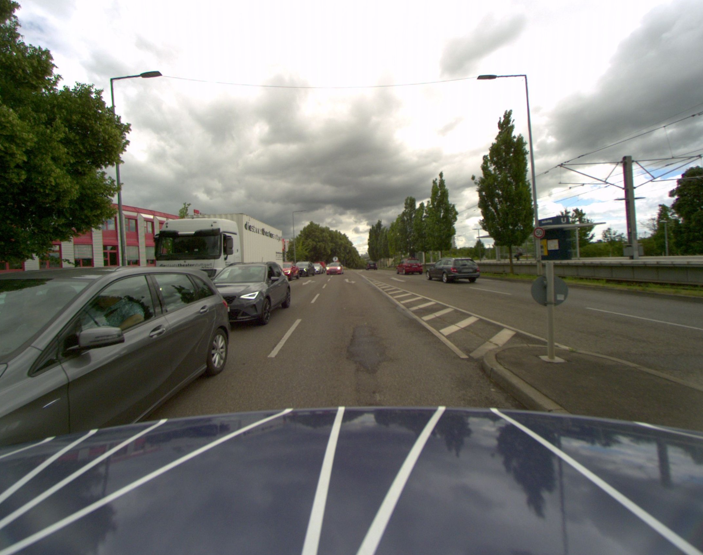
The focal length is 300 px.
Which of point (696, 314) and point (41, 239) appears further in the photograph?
point (41, 239)

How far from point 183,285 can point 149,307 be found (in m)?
0.74

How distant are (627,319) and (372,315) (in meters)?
6.02

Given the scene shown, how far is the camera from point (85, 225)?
467 inches

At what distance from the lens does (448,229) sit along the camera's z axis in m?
29.2

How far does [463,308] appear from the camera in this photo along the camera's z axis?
936 cm

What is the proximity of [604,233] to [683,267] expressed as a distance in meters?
25.5

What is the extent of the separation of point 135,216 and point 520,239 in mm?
34550

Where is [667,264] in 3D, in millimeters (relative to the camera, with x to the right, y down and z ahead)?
(15090, -683, 14686)

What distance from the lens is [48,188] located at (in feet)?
27.5

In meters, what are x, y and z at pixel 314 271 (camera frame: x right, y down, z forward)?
(-4.21, -0.71, 32.83)

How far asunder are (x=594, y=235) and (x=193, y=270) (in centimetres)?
4517

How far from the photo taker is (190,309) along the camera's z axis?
12.0 ft

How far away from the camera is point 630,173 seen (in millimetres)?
18446

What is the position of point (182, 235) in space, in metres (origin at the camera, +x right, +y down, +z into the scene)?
(-6.06, -1.52, 10.31)

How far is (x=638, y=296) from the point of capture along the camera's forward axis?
33.1 ft

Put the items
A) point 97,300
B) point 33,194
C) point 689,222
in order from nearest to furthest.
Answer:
point 97,300, point 33,194, point 689,222

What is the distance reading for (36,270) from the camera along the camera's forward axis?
2267 cm

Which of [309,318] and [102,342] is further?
[309,318]

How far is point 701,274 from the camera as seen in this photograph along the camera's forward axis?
1407 cm

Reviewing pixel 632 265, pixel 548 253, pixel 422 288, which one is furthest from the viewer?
pixel 548 253

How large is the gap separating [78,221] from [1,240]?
248cm
